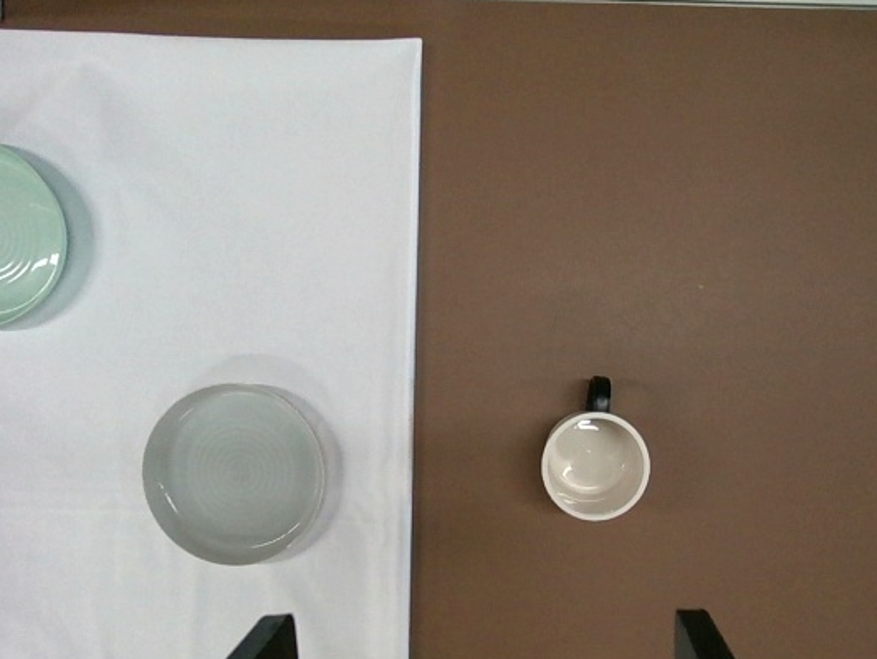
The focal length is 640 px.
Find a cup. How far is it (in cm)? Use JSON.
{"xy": [596, 454], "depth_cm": 63.7}
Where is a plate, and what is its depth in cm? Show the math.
Location: (232, 461)
Opposite edges: (143, 474), (323, 474)
Size in pixels = 323 - 143 = 180 px
True size ≈ 18.5 cm
Depth = focal length · true size / size in pixels = 640 · 18.5 / 180 = 65.8 cm
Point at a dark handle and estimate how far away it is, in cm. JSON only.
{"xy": [599, 391], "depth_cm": 60.6}
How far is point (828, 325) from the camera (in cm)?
63.3
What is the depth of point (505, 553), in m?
0.652
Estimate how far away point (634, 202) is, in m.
0.633
